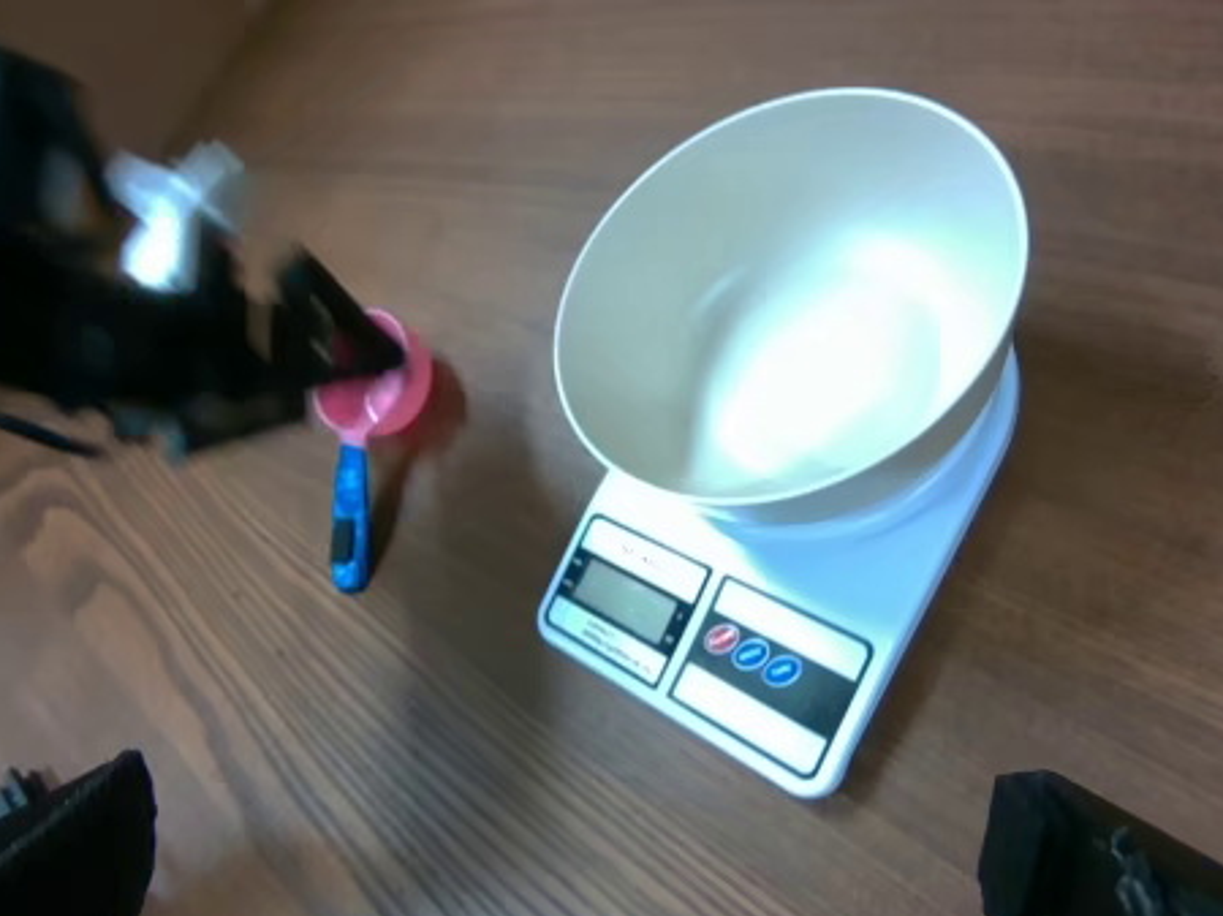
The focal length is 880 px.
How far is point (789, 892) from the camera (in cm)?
32.1
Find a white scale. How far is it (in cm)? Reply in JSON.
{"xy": [746, 623], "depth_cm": 34.7}
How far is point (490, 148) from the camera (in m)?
0.595
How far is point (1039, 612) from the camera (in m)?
0.315
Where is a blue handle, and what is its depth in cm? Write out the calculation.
Position in the image: (354, 460)
Edges: (350, 447), (350, 591)
Size in pixels = 591 - 447 = 144 px
Real size: about 8.1 cm
Distance = focal length * real size / size in pixels = 880 * 8.1 / 144 = 49.5 cm
